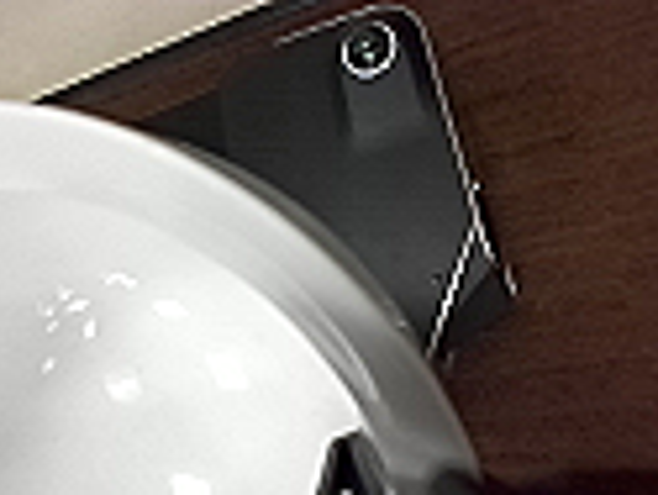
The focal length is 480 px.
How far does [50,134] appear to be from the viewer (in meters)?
0.108

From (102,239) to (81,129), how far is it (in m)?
0.053

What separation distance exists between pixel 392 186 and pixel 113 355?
1.076 ft

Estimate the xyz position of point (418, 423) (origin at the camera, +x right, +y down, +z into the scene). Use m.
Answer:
(0.020, 0.040, 0.107)

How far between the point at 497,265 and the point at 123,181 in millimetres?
390

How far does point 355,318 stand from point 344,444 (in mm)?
39

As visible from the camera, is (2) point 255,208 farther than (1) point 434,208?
No

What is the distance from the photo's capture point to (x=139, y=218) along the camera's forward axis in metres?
0.120

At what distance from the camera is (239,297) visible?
0.509 ft

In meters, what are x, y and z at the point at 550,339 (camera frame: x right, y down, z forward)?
(0.231, 0.097, 0.506)

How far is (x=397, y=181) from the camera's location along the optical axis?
1.462 ft

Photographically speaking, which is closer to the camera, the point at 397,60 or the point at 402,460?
the point at 402,460

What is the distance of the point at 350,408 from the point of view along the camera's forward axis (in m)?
0.146

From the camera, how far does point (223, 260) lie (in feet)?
0.375

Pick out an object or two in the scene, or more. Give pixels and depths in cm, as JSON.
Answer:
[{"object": "pale white bowl", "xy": [97, 318], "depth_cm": 16.1}]

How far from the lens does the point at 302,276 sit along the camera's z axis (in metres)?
0.106

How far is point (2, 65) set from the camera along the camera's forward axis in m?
0.821

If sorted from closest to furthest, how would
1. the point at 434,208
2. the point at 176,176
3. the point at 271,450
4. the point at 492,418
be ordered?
the point at 176,176 < the point at 271,450 < the point at 434,208 < the point at 492,418
